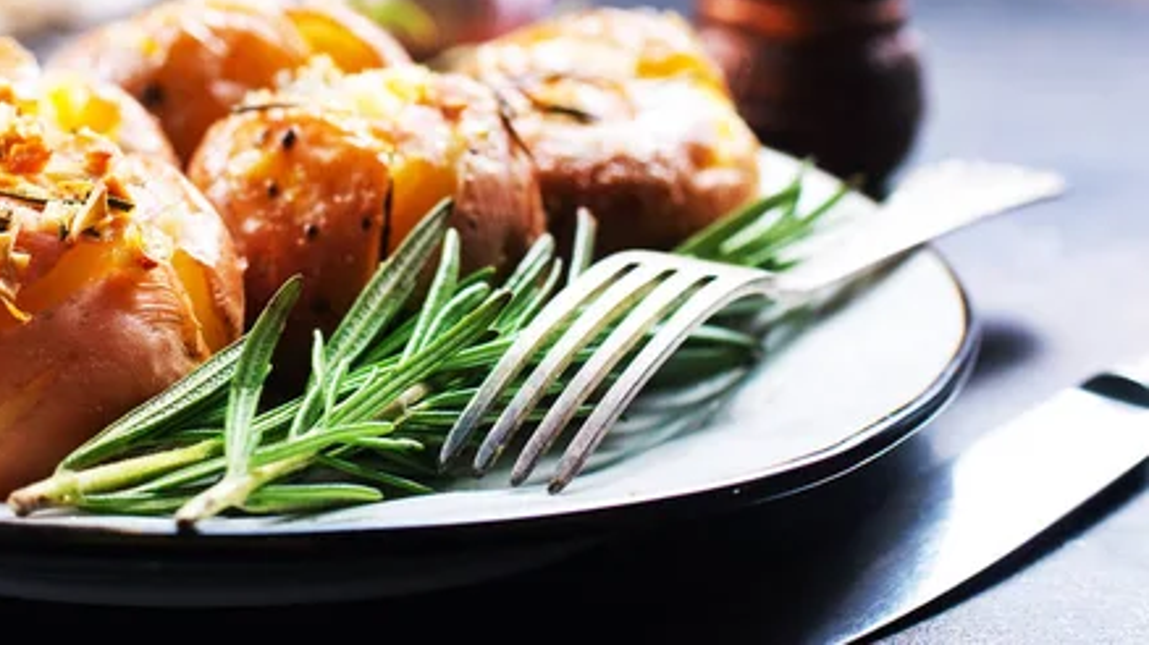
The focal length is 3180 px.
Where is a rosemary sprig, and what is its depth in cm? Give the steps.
Pixel: (397, 384)
Endpoints: (11, 502), (830, 211)
Size in pixels = √((830 - 11)² + (502 - 211)²) = 869 px
Actual size ≈ 11.9 cm
Depth = focal length · actual size / size in pixels = 3180 · 11.9 / 869 = 43.5 cm
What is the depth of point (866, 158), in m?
0.616
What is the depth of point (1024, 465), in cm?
47.1
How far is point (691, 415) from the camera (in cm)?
46.4
